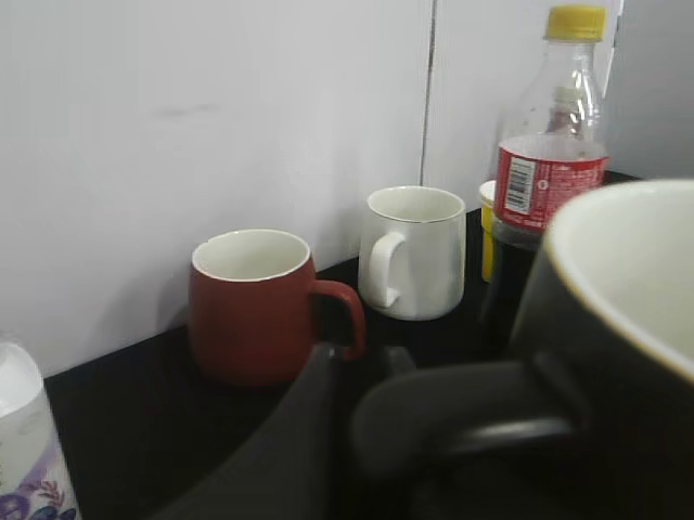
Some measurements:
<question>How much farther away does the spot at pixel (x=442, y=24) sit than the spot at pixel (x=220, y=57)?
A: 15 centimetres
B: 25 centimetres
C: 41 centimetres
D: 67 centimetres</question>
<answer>A</answer>
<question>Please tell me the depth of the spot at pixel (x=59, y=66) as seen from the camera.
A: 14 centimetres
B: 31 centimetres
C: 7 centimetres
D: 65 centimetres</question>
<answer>B</answer>
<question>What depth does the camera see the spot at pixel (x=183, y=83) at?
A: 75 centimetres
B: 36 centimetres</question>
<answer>B</answer>
